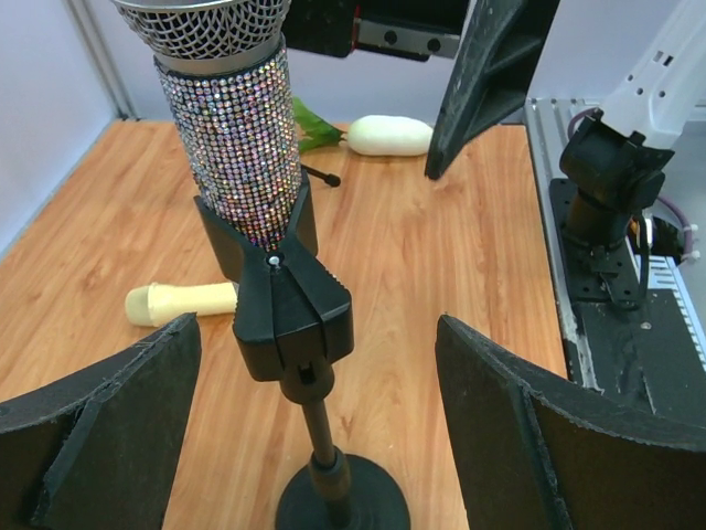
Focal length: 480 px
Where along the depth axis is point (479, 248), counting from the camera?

58.2cm

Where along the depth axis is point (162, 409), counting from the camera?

10.8cm

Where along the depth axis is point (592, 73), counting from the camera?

75.1cm

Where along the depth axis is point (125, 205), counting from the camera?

67.6cm

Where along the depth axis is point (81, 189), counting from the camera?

70.7cm

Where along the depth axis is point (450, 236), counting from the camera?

59.8cm

